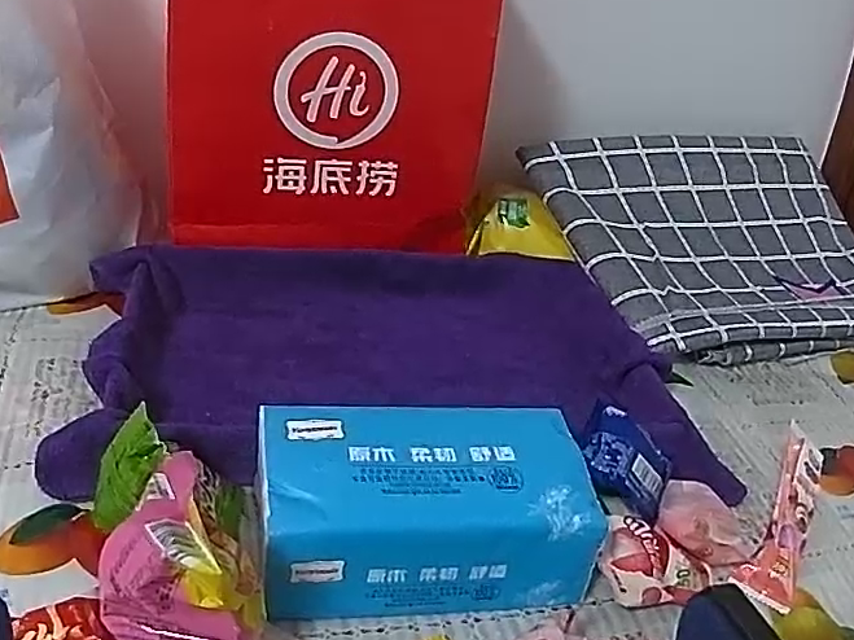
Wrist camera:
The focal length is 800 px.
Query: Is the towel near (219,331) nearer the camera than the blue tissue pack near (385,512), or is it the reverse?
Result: The blue tissue pack
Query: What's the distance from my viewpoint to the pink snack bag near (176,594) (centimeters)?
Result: 28.1 centimeters
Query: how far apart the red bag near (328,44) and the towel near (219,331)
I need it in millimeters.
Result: 206 millimeters
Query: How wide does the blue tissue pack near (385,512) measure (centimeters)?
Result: 9.7 centimeters
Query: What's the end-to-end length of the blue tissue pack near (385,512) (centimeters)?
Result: 15.2 centimeters
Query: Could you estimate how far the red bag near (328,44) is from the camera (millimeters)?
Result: 498 millimeters
